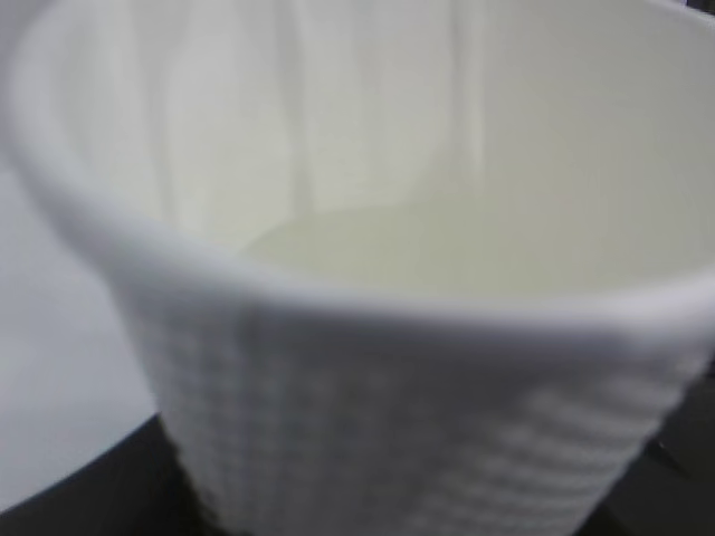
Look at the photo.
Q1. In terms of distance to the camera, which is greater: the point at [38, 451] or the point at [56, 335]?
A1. The point at [56, 335]

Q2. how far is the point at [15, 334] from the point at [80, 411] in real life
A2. About 11.8 cm

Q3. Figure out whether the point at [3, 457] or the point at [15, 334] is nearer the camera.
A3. The point at [3, 457]

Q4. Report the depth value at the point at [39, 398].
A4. About 40.4 cm

